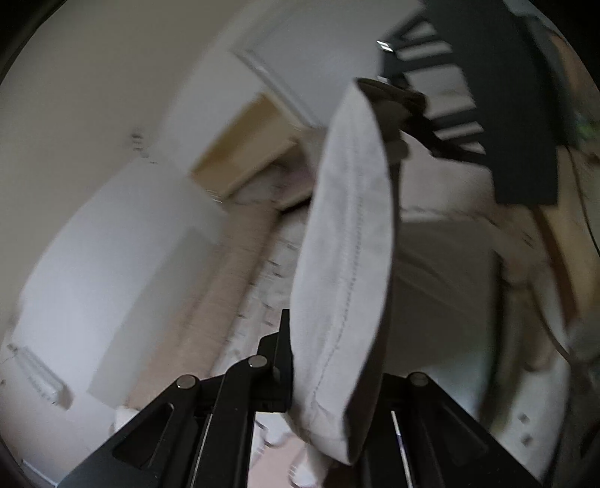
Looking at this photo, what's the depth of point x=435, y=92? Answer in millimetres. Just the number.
553

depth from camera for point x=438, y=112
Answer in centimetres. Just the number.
51.5

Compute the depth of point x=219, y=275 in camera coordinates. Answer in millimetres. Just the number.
1135

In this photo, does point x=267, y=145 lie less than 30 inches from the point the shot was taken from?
No

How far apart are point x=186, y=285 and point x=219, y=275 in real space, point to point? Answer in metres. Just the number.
0.235

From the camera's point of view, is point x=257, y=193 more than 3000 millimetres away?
No

